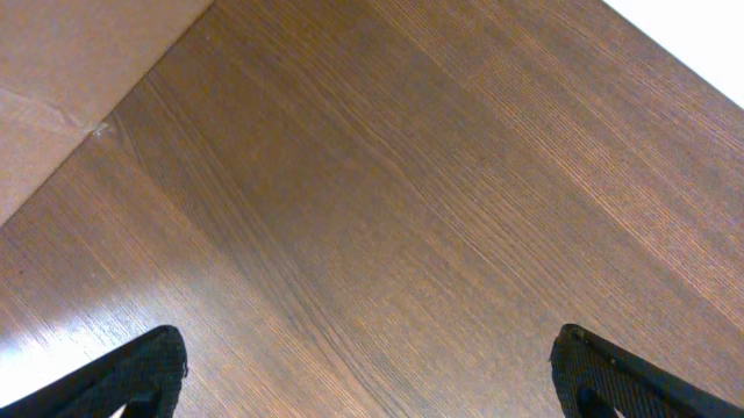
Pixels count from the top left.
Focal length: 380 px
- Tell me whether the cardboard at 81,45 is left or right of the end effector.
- Left
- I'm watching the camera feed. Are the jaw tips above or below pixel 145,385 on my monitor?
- Above
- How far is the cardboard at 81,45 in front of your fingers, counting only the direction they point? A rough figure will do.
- Approx. 0.29m
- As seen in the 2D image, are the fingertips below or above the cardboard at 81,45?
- Below
